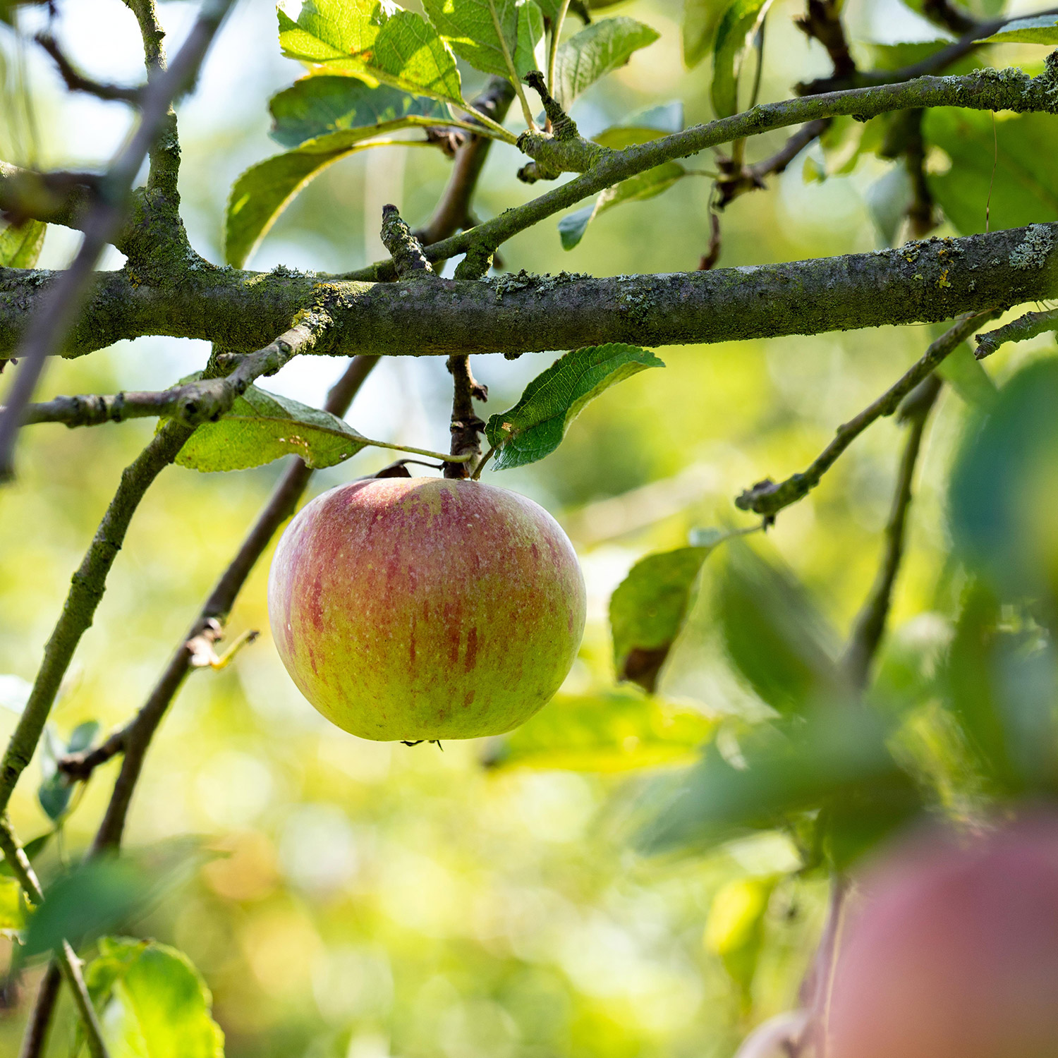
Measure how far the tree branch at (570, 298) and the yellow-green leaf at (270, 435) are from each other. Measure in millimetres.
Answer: That's roughly 79 millimetres.
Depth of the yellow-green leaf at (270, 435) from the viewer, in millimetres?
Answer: Maybe 339 millimetres.
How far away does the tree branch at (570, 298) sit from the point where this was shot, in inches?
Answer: 12.4 inches from the camera.
